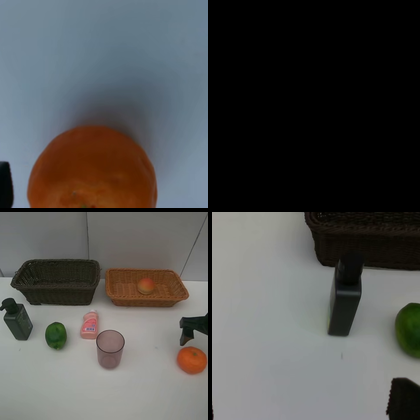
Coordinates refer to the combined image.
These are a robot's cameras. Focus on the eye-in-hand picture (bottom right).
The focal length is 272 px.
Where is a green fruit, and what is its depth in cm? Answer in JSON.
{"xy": [416, 330], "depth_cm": 38.1}
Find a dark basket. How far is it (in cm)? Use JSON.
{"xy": [372, 243], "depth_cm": 46.3}
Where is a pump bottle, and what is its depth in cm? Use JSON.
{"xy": [345, 302], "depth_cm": 35.8}
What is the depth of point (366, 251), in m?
0.481
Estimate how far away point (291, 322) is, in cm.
44.7
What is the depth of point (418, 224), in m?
0.580
